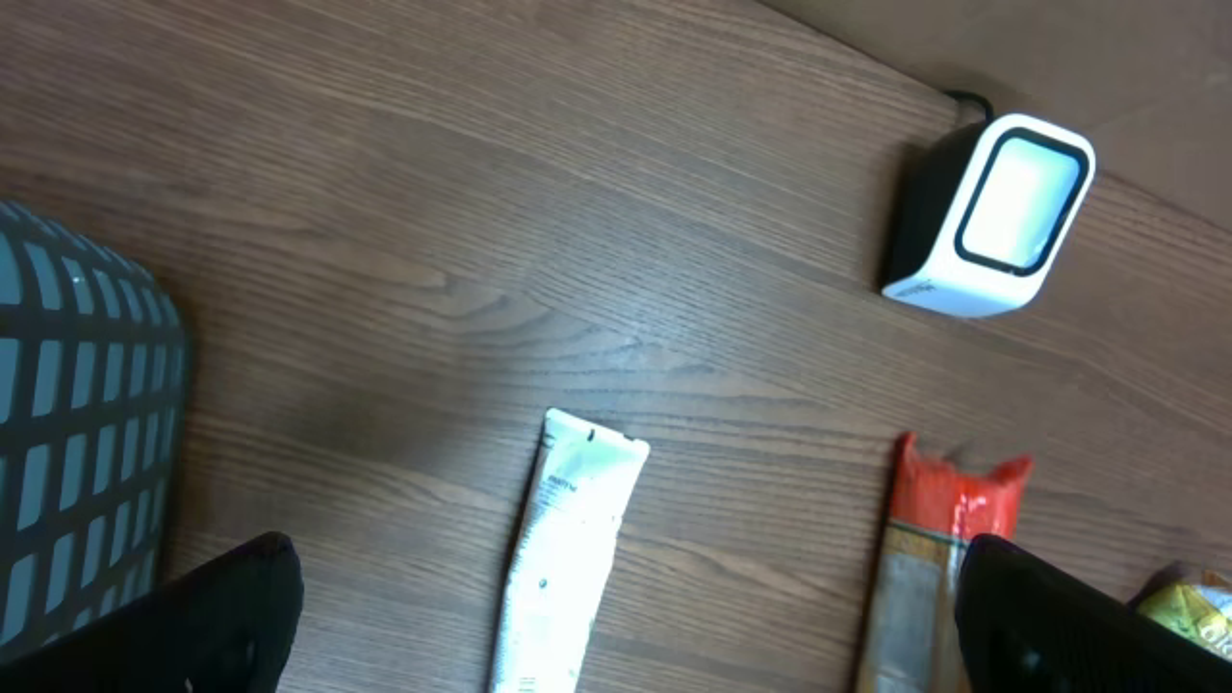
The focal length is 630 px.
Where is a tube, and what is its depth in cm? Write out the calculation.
Location: (588, 464)
Endpoints: (516, 548), (610, 570)
Size in the image = √((610 - 516)² + (570 - 548)²) = 97 px
True size ≈ 6.0 cm
Depth = focal length · true size / size in the image = 630 · 6.0 / 97 = 39.0 cm
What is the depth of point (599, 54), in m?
0.409
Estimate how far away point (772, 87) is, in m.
0.437
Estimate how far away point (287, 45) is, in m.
0.367
